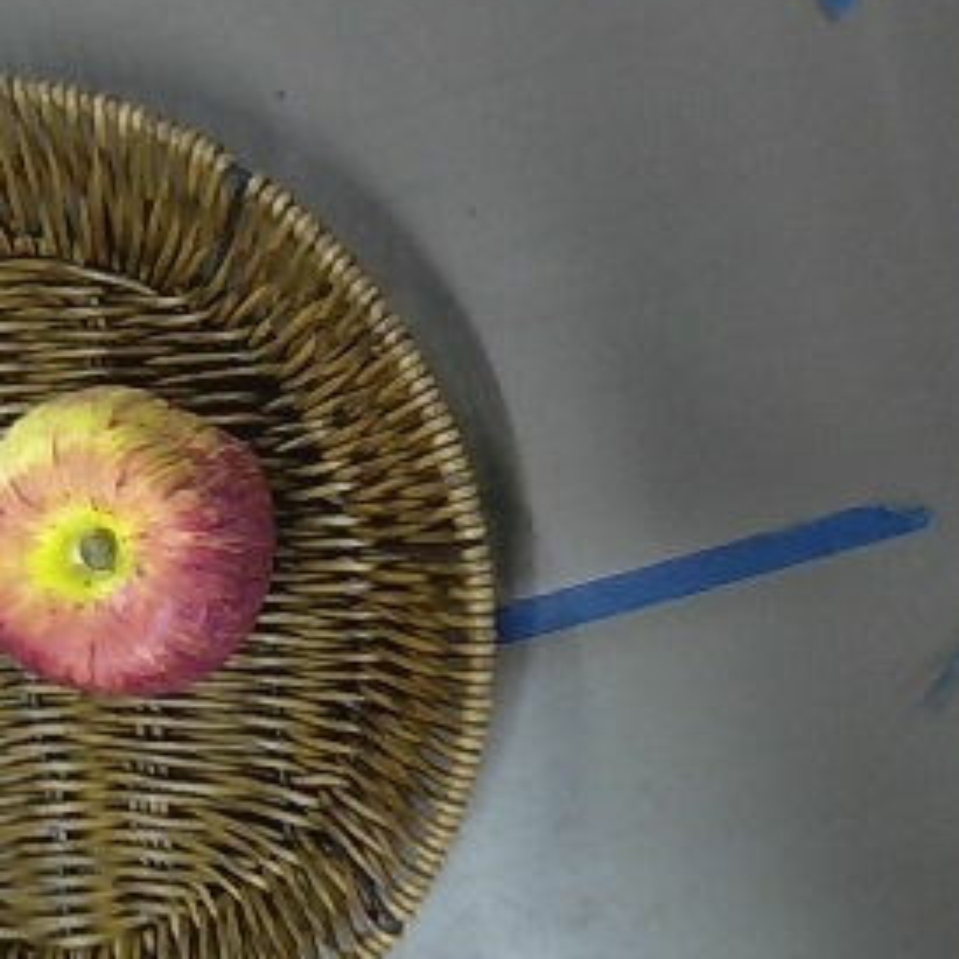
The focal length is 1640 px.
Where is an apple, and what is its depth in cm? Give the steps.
Position in the image: (124, 523)
Endpoints: (85, 686), (157, 398)
Size in pixels = √((157 − 85)² + (686 − 398)²) = 297 px
Real size ≈ 6.6 cm
Distance from the camera = focal length × real size ÷ size in pixels = 1640 × 6.6 ÷ 297 = 36.4 cm
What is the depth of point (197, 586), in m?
0.359
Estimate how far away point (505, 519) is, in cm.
41.6
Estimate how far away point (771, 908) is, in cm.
42.7
